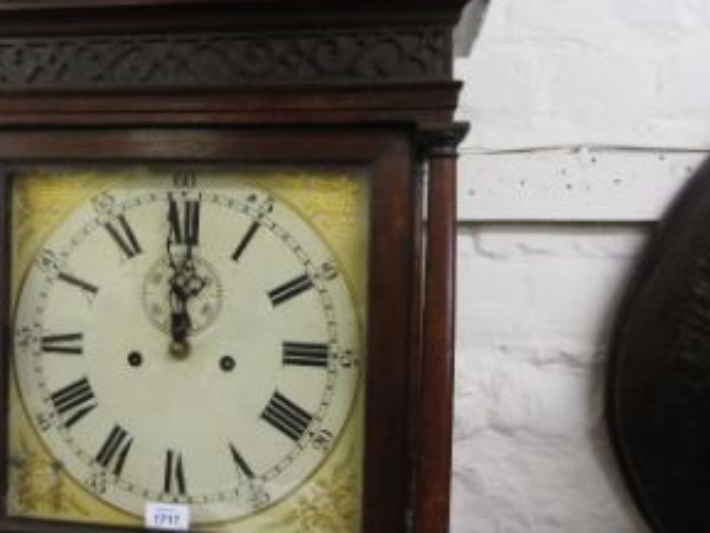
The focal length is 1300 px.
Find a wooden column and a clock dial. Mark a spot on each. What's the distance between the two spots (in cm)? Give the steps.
Wooden column: pixel (438, 369), depth ≈ 114.0 cm
Clock dial: pixel (187, 345), depth ≈ 119.0 cm
Difference in the image plane ≈ 22.1 cm
Depth difference = 119.0 - 114.0 = 5.0 cm
Total distance = √(difference in the image plane² + depth difference²) = √(22.1² + 5.0²) = 22.7 cm
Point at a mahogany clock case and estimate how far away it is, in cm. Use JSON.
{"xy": [200, 111], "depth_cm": 116.8}
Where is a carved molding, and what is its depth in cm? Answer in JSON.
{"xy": [190, 57], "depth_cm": 117.2}
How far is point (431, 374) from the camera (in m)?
1.141
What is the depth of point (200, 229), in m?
1.190
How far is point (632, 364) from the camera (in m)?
1.399
